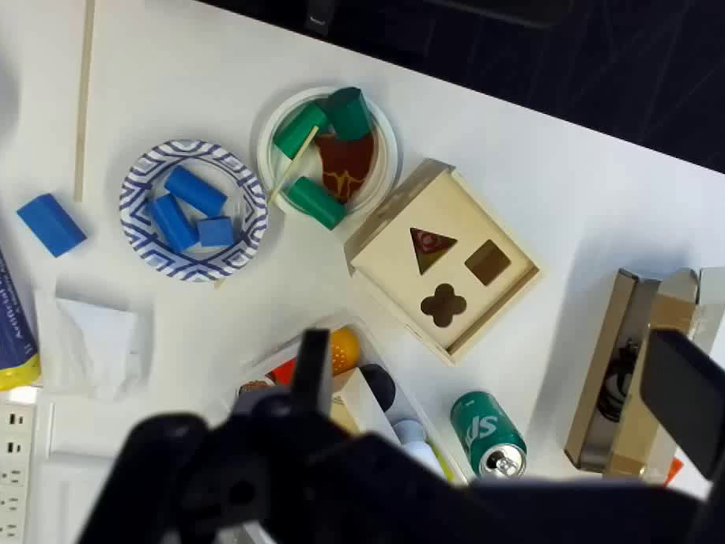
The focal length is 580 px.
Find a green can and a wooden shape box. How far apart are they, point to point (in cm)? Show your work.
Green can: at (487, 431), depth ~ 68.7 cm
Wooden shape box: at (447, 266), depth ~ 64.2 cm
Gap across the image ~ 20.1 cm
Depth gap = 68.7 - 64.2 = 4.5 cm
Straight-line distance = sqrt(gap across the image**2 + depth gap**2) = sqrt(20.1**2 + 4.5**2) = 20.6 cm
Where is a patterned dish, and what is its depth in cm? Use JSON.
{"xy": [134, 214], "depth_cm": 62.0}
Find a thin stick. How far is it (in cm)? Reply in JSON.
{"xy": [83, 103], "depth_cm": 60.7}
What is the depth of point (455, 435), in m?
0.770
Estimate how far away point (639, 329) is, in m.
0.712
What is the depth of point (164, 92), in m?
0.613
